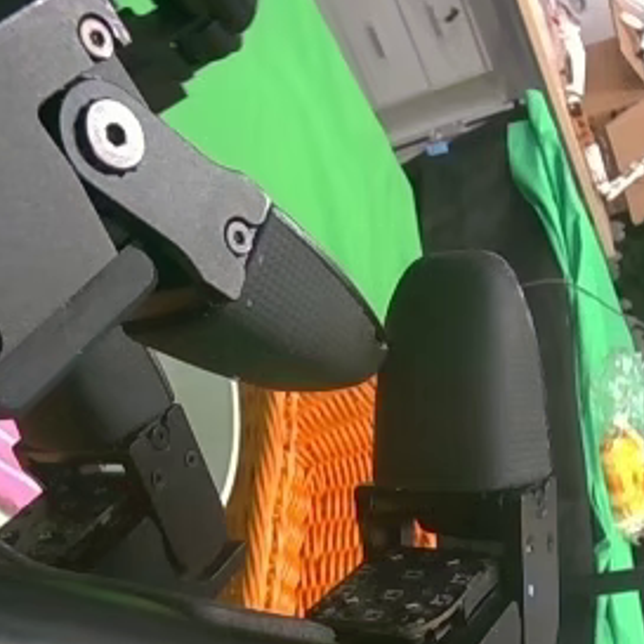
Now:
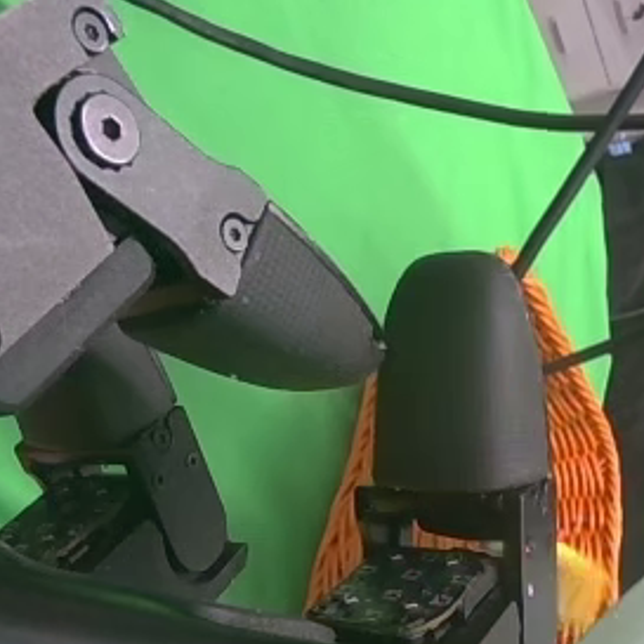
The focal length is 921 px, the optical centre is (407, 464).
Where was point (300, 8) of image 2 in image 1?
hidden
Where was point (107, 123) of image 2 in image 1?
on the gripper
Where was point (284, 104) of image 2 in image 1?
hidden
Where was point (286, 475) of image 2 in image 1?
hidden
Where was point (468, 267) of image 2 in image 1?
on the gripper
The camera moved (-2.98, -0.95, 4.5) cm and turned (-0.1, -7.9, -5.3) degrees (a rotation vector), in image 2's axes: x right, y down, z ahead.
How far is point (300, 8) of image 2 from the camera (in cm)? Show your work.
Same point in image 1: hidden, so can't triangulate
Estimated depth ≈ 46.6 cm
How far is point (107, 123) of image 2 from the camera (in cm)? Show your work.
Same point in image 1: it moves with the camera, so can't triangulate
Estimated depth ≈ 10.3 cm
